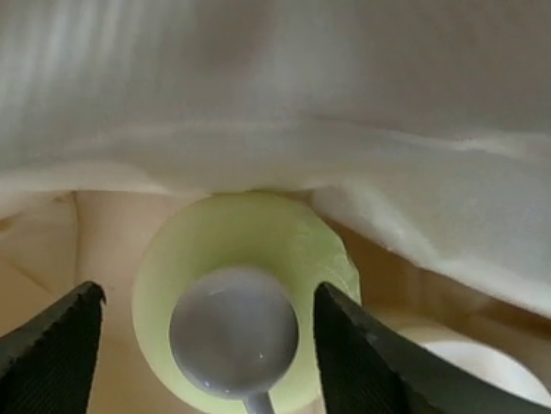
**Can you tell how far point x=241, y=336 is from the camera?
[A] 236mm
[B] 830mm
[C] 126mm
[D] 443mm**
C

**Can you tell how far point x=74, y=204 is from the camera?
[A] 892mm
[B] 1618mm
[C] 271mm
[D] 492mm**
C

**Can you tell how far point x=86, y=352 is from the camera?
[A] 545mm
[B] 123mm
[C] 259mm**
B

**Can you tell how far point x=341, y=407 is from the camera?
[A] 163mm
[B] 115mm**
B

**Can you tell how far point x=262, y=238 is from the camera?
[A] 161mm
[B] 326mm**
A

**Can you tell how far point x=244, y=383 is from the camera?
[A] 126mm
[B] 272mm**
A

